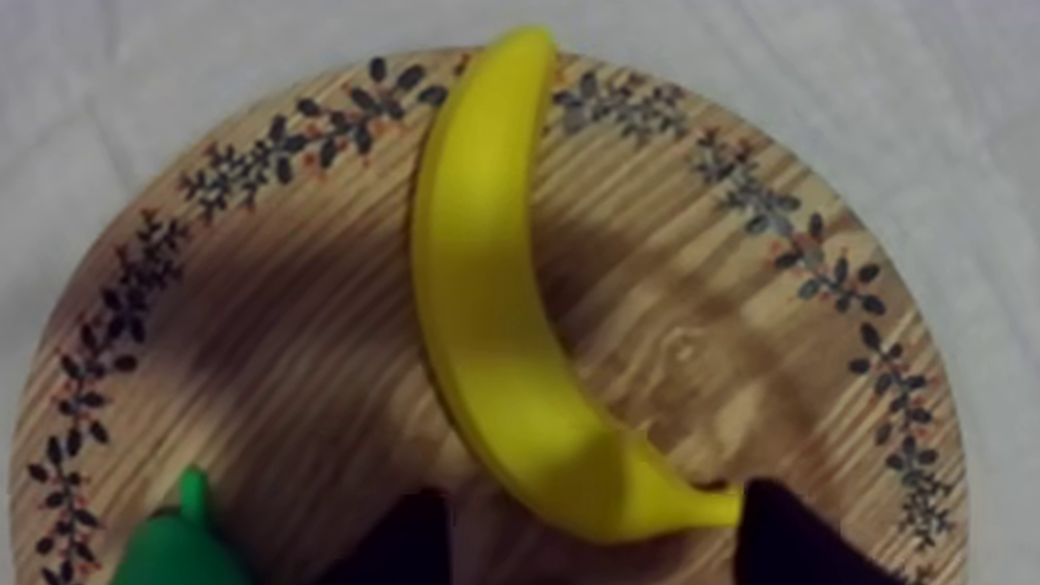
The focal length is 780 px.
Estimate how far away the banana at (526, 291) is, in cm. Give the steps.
Real span ≈ 13.5 cm
Opposite edges: (447, 100), (630, 540)
Apparent span = √((630 - 447)² + (540 - 100)²) = 477 px
Depth = focal length · real span / apparent span = 780 · 13.5 / 477 = 22.1 cm
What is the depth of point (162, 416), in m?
0.214
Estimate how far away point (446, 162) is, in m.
0.199
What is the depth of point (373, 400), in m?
0.227
